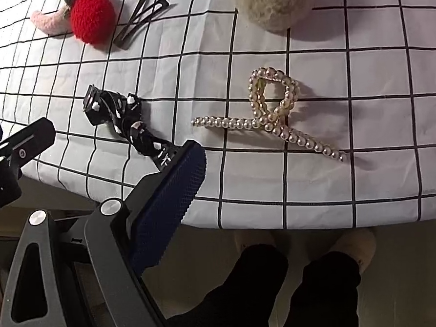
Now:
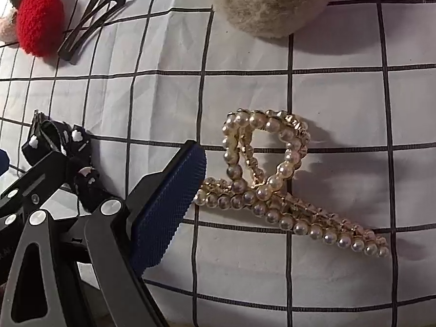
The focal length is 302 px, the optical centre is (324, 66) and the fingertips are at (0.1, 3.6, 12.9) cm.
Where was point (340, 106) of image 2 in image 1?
[319, 72]
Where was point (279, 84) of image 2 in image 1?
[281, 59]
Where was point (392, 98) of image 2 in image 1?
[351, 69]
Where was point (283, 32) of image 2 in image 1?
[283, 27]
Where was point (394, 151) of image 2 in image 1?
[352, 100]
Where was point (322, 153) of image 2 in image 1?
[307, 101]
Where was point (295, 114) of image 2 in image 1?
[291, 77]
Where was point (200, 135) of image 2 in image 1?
[229, 91]
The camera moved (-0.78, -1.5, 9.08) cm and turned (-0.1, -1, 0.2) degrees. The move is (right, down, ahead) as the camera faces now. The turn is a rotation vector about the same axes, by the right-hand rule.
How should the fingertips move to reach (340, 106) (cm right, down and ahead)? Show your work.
In image 1: (319, 72)
Lens distortion: small
With the camera's turn undone = (319, 72) rotated by (0.1, 1, -0.2) degrees = (324, 71)
Shift in y = 71 - 106 = -35 px
Pixels from centre = 71 - 66 = 5 px
Depth = (focal length * move down - pixels from centre * move ahead) / shift = (302 * (-1.5) - 5 * 9.08) / (-35) = (-453 - 45.4) / (-35) = -498.4 / (-35) = 14.2 cm
Right of the camera = (x - centre x) * depth / focal length = (340 - 324) * 14.2 / 302 = 0.8 cm
Down from the camera = (y - centre y) * depth / focal length = (106 - 66) * 14.2 / 302 = 1.9 cm
Offset = (right, down, depth) - fingertips = (0.8, 1.9, 14.2) - (0.1, 3.6, 12.9) = (0.7, -1.7, 1.3) cm
Between the fingers? no
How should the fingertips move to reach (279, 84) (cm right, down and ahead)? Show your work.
In image 1: (281, 59)
Lens distortion: small
With the camera's turn undone = (281, 59) rotated by (0.1, 1, -0.2) degrees = (286, 59)
Shift in y = 59 - 84 = -25 px
Pixels from centre = 59 - 66 = -7 px
Depth = (focal length * move down - pixels from centre * move ahead) / shift = (302 * (-1.5) - (-7) * 9.08) / (-25) = (-453 - (-63.56)) / (-25) = -389.44 / (-25) = 15.6 cm
Right of the camera = (x - centre x) * depth / focal length = (279 - 324) * 15.6 / 302 = -2.3 cm
Down from the camera = (y - centre y) * depth / focal length = (84 - 66) * 15.6 / 302 = 0.9 cm
Offset = (right, down, depth) - fingertips = (-2.3, 0.9, 15.6) - (0.1, 3.6, 12.9) = (-2.4, -2.7, 2.7) cm
Between the fingers? no
